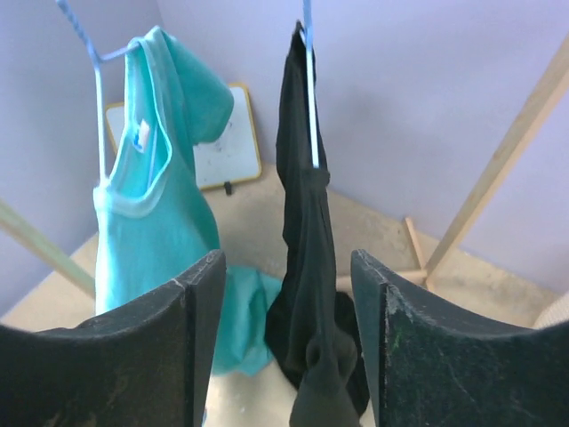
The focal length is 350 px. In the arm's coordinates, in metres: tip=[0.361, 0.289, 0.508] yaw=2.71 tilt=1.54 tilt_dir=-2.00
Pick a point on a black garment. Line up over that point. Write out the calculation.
Black garment: pixel (331, 387)
Going straight down, the gripper lands at: (302, 417)
Offset right in the image ≈ 0.024 m
Offset up in the image ≈ -0.028 m (measured parallel to the ground, though from here the point appears above the landing spot)
Image right, in the arm's axes = (cos(yaw), sin(yaw)) = (cos(2.71), sin(2.71)) = (-0.908, 0.418)
Image up, in the arm's axes = (-sin(yaw), cos(yaw)) = (-0.418, -0.908)
Move = offset right × image right + offset up × image up = 0.024 × (-0.908, 0.418) + (-0.028) × (-0.418, -0.908) = (-0.010, 0.035) m
Target = tip + move = (0.361, 0.289) + (-0.010, 0.035) = (0.351, 0.324) m
Distance to move = √((-0.010)² + 0.035²) = 0.036 m
Lined up to begin with (within 0.02 m)? 0.036 ≥ 0.02, so no
